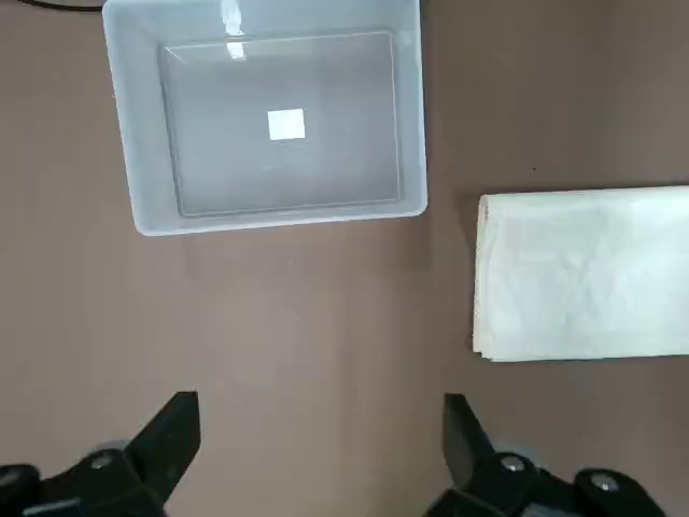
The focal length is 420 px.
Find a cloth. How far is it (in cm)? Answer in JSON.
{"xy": [582, 271], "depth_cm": 56.4}
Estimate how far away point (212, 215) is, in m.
0.552
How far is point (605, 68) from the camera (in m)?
0.531
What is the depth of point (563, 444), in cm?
61.2
